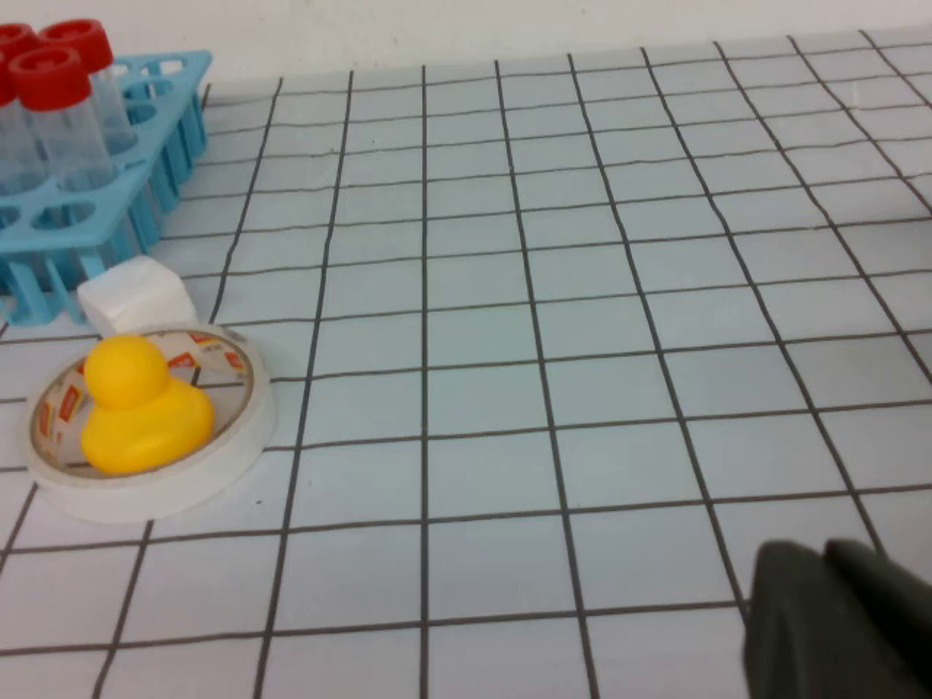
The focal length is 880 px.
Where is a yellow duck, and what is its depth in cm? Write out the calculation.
Pixel: (150, 418)
Opposite edges: (147, 340), (147, 469)
Size in the image = 469 - 340 = 129 px
Actual size: about 4.5 cm
Depth = focal length * actual size / size in the image = 880 * 4.5 / 129 = 30.7 cm
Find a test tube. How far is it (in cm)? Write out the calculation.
Pixel: (50, 76)
Opposite edges: (35, 130), (92, 108)
Size in the image = sqrt((92 - 35)^2 + (130 - 108)^2) = 61 px
Actual size: about 2.3 cm
Depth = focal length * actual size / size in the image = 880 * 2.3 / 61 = 33.2 cm
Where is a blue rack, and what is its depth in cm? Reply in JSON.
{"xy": [60, 236], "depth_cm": 33.4}
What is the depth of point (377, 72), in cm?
53.9
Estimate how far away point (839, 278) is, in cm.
36.6
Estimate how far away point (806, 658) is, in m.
0.08
